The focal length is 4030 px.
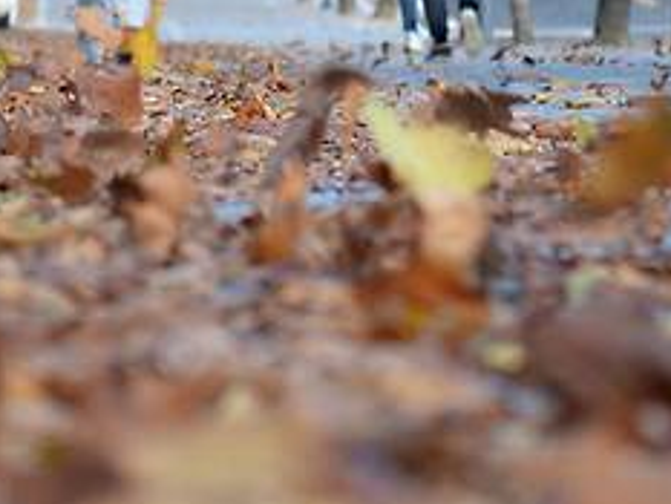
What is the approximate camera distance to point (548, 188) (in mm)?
8255

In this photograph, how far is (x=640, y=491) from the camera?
3.90m

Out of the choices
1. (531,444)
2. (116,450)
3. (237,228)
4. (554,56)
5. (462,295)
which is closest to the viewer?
(116,450)

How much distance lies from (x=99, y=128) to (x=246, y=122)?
2665 millimetres

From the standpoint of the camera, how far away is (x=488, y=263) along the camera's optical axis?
6.45m

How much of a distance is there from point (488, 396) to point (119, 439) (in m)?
1.05

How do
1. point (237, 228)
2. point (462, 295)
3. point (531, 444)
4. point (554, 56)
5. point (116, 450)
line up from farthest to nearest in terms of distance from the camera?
point (554, 56) > point (237, 228) > point (462, 295) > point (531, 444) > point (116, 450)

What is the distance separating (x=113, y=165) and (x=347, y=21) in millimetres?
36665

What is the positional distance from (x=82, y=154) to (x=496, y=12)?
138ft

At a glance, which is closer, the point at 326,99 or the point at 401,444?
the point at 401,444

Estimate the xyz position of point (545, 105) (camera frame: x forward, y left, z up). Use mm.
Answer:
(15169, -789, 552)

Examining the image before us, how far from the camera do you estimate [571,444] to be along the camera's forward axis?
4.31 metres

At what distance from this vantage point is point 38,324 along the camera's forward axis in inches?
222

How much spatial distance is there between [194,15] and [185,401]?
137ft

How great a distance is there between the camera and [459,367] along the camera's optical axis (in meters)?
5.08

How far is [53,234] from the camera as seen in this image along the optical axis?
6.99 m

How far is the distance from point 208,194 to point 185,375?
11.5ft

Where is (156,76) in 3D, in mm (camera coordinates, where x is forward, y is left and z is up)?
(16705, 741, 729)

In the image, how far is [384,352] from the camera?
17.3ft

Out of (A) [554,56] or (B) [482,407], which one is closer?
(B) [482,407]

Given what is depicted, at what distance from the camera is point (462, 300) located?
18.7 feet

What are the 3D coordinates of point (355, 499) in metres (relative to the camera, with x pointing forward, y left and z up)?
(3.86, -0.02, -0.24)

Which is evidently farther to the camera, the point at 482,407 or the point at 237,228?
the point at 237,228
